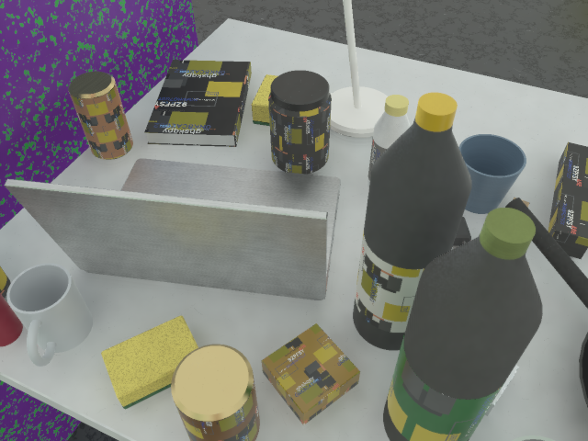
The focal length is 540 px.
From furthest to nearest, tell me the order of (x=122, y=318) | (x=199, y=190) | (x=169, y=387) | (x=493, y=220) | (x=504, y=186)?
(x=199, y=190) > (x=504, y=186) > (x=122, y=318) > (x=169, y=387) > (x=493, y=220)

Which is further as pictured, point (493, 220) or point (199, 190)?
point (199, 190)

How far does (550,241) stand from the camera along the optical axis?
64.8 cm

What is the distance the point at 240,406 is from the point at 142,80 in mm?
815

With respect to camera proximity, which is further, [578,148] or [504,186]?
[578,148]

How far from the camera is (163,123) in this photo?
34.26 inches

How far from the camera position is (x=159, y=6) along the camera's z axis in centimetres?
107.7

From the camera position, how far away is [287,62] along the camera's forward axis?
3.379ft

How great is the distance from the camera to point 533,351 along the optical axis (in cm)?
62.0

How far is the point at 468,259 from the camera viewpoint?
1.177 ft

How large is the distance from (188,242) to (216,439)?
7.87 inches

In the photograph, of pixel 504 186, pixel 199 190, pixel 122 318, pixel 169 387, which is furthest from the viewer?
pixel 199 190

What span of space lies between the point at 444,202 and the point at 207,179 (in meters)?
0.435

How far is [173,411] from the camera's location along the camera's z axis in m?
0.577

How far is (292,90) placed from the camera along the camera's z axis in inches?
29.21

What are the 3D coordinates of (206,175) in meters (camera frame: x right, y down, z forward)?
(-0.131, -0.066, 0.804)

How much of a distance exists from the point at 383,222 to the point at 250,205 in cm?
12.3

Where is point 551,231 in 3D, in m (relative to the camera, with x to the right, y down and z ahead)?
(0.340, 0.014, 0.713)

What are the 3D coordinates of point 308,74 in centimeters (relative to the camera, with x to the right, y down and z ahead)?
(2.0, -20.7, 76.7)

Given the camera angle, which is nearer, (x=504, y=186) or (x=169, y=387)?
(x=169, y=387)

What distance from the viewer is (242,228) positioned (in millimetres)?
532

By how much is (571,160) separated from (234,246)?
1.708 ft

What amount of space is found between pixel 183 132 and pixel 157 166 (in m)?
0.074
